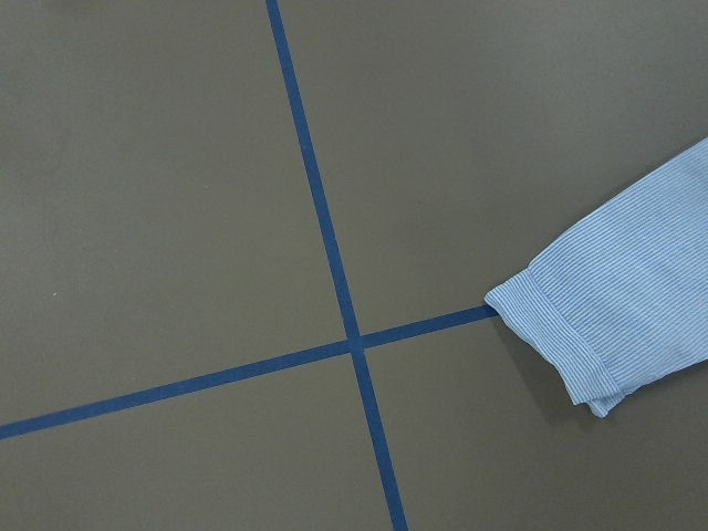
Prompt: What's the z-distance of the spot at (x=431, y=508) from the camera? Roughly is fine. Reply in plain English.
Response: I'd estimate 36 cm.

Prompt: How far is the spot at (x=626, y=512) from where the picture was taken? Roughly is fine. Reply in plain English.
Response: Estimated at 36 cm.

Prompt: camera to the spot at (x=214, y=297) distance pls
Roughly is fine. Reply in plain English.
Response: Somewhere near 40 cm.

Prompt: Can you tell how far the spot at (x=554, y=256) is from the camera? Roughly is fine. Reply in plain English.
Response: The depth is 39 cm.

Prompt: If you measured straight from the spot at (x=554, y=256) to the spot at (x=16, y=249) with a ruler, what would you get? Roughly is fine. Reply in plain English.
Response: Best guess: 42 cm.

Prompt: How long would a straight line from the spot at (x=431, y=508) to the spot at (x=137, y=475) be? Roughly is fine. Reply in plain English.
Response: 21 cm

